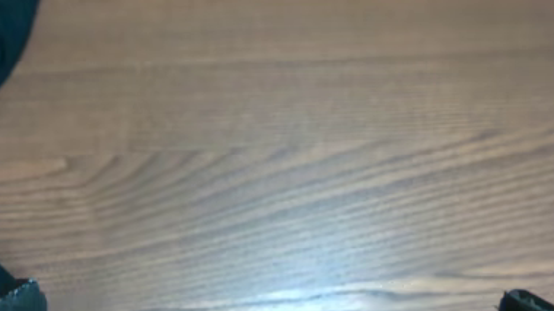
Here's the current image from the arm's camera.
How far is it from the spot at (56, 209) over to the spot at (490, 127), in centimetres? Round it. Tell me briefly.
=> The distance of the spot at (56, 209) from the spot at (490, 127) is about 38 centimetres.
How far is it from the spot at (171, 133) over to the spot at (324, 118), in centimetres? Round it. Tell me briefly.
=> The distance of the spot at (171, 133) from the spot at (324, 118) is about 13 centimetres.
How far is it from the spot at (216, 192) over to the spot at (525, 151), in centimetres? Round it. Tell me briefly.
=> The distance of the spot at (216, 192) from the spot at (525, 151) is about 28 centimetres.
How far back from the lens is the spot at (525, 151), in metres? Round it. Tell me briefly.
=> The range from the camera to the spot at (525, 151) is 0.43 metres.
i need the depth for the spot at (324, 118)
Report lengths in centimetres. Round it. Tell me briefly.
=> The spot at (324, 118) sits 42 centimetres from the camera.
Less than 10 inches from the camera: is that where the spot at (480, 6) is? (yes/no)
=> no
